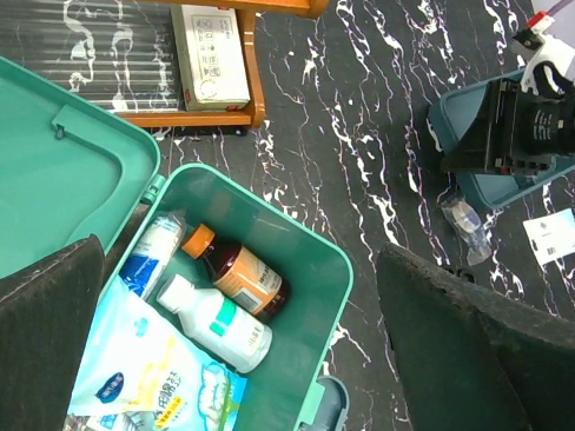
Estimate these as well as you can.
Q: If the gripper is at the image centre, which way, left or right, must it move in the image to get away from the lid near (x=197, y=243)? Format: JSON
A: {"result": "right"}
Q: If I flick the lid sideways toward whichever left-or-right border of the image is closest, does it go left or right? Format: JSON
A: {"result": "left"}
